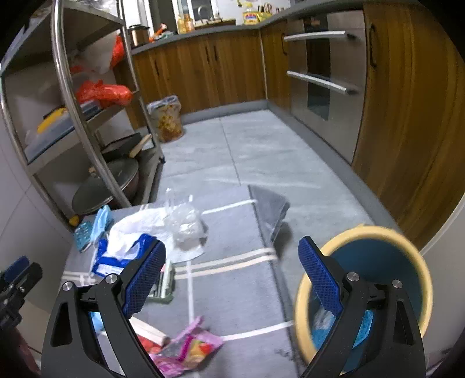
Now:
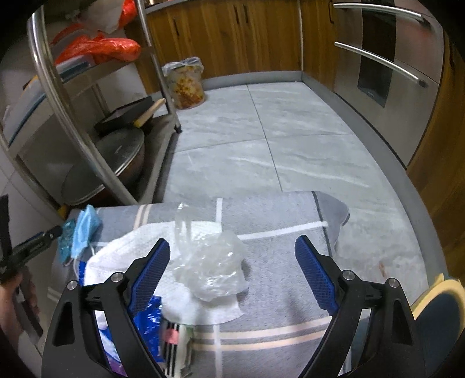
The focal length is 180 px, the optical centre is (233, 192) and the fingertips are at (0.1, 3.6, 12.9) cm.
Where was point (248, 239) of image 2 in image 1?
[207, 213]
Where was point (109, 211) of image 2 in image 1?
[117, 211]
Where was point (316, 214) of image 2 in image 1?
[248, 196]
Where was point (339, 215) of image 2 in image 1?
[275, 201]
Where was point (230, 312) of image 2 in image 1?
[196, 251]
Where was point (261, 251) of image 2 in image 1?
[214, 218]
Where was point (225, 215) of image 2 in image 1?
[194, 203]
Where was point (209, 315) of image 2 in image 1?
[184, 255]
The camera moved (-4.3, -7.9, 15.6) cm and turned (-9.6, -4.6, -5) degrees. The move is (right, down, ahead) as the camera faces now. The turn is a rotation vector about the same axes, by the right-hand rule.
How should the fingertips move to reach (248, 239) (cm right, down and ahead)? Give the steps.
Same point in image 1: (207, 213)
Lens distortion: small
Without the rotation = (207, 213) rotated by (9.6, 4.6, 5) degrees = (221, 181)
Shift in y = 181 - 239 = -58 px
Pixels from centre = 181 - 192 = -11 px
Depth = (focal length × move down - pixels from centre × move ahead) / shift = (180 × (-7.9) - (-11) × 15.6) / (-58) = (-1422 - (-171.6)) / (-58) = -1250.4 / (-58) = 21.6 cm
Right of the camera ≈ 1.9 cm
Down from the camera ≈ 5.8 cm
From the fingertips = (right, down, depth) - fingertips = (1.9, 5.8, 21.6) - (0.1, 3.6, 12.9) = (1.8, 2.2, 8.7) cm
Between the fingers? no
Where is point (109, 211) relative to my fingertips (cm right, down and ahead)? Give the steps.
Same point in image 1: (117, 211)
Lens distortion: noticeable, but triangulation still works here
Without the rotation = (117, 211) rotated by (9.6, 4.6, 5) degrees = (137, 171)
Shift in y = 171 - 211 = -40 px
Pixels from centre = 171 - 192 = -21 px
Depth = (focal length × move down - pixels from centre × move ahead) / shift = (180 × (-7.9) - (-21) × 15.6) / (-40) = (-1422 - (-327.6)) / (-40) = -1094.4 / (-40) = 27.4 cm
Right of the camera ≈ -23.1 cm
Down from the camera ≈ 3.5 cm
From the fingertips = (right, down, depth) - fingertips = (-23.1, 3.5, 27.4) - (0.1, 3.6, 12.9) = (-23.2, -0.1, 14.5) cm
Between the fingers? no
